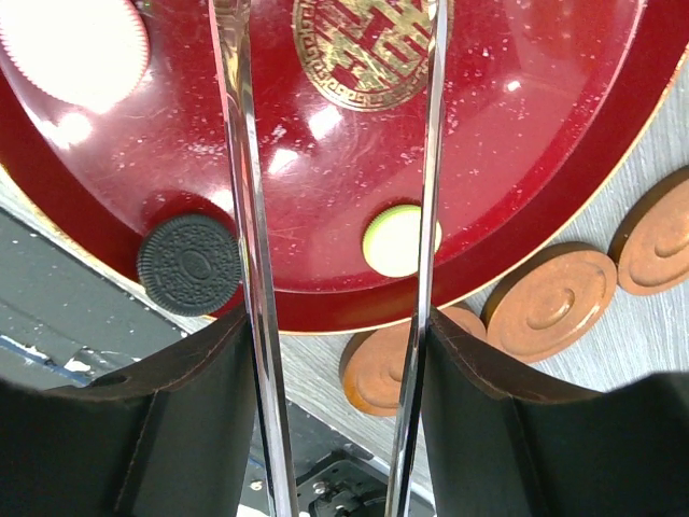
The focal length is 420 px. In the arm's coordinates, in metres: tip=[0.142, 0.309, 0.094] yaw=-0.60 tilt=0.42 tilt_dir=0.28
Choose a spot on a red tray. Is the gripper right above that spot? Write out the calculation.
Red tray: pixel (556, 85)
Spot straight below the gripper: (299, 215)
Error right in the image ≈ 0.136 m
Error up in the image ≈ 0.057 m
Image right, in the arm's axes = (cos(yaw), sin(yaw)) = (cos(-0.60), sin(-0.60)) = (0.825, -0.565)
Image up, in the arm's axes = (-sin(yaw), cos(yaw)) = (0.565, 0.825)
Move = error right · image right + error up · image up = 0.136 · (0.825, -0.565) + 0.057 · (0.565, 0.825) = (0.144, -0.030) m
Goal = tip + move = (0.142, 0.309) + (0.144, -0.030) = (0.286, 0.279) m
Length of the move = √(0.144² + (-0.030)²) = 0.147 m
Lined up (within 0.02 m)? 0.147 ≥ 0.02, so no
